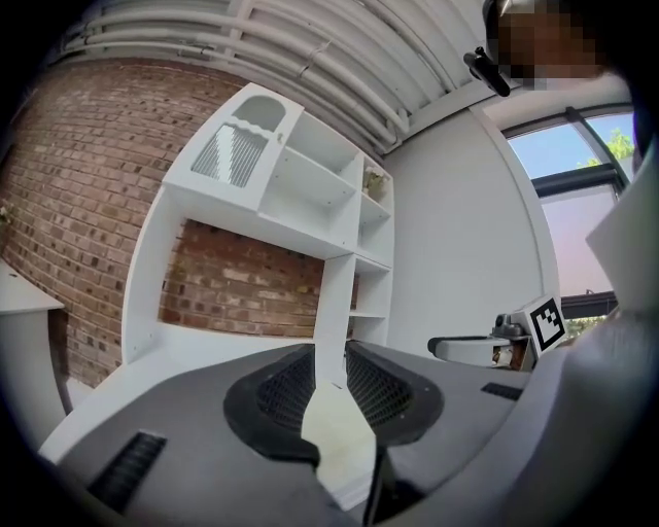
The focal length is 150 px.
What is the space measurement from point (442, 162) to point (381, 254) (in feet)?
3.240

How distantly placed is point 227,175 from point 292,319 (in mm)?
705

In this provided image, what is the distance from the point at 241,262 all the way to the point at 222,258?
0.087 meters

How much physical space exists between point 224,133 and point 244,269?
1.854 feet

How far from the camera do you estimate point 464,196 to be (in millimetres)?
811

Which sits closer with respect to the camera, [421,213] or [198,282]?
[198,282]

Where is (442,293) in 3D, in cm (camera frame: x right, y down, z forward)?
(68.3, 19.4, 82.6)

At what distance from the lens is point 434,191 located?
101.1 centimetres

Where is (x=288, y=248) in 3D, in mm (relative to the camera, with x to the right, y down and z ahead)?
(-203, -67, 739)

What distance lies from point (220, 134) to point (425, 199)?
51.67 inches

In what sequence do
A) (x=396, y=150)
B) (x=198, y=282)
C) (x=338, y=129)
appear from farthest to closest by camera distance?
(x=396, y=150)
(x=338, y=129)
(x=198, y=282)

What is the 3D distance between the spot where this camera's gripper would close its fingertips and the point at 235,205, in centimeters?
46.0

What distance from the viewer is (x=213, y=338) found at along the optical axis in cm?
49.5

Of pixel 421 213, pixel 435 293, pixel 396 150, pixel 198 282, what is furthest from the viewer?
pixel 396 150

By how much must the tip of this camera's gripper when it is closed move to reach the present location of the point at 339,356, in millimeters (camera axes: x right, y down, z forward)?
(26, 323, 455)

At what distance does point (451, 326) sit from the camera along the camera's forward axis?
728 millimetres

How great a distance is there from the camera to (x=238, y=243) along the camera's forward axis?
0.674 meters

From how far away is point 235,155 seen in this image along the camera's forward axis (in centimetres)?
40.6

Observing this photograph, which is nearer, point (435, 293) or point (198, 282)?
point (198, 282)

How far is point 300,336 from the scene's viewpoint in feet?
2.602

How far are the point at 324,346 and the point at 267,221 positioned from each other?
57.4cm

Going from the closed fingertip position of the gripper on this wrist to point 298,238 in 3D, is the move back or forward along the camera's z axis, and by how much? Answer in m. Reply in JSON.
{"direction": "forward", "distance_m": 0.479}

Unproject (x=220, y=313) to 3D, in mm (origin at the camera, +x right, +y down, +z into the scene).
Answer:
(-488, 228, 592)

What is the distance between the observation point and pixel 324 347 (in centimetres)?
65.5

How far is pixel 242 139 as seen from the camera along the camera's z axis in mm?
421

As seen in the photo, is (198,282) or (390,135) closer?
(198,282)

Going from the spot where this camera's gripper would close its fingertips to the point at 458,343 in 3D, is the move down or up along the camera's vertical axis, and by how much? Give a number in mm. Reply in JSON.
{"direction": "down", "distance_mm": 42}
